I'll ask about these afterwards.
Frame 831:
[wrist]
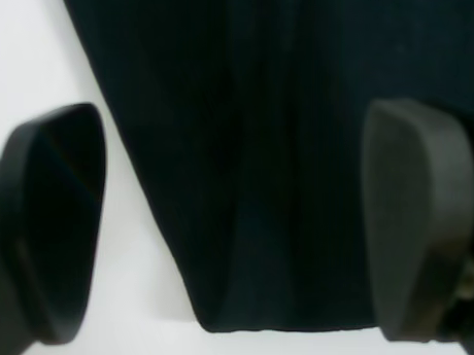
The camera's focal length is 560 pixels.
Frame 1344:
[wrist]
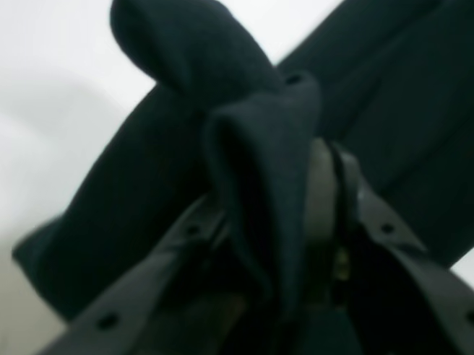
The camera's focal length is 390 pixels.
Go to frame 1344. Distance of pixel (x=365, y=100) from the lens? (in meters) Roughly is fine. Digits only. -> 0.18
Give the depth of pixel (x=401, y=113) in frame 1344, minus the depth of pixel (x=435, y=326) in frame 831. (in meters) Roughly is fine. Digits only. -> 0.10
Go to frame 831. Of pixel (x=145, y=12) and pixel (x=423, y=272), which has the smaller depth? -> pixel (x=423, y=272)
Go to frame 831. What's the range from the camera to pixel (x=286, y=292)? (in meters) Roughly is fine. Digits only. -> 0.17
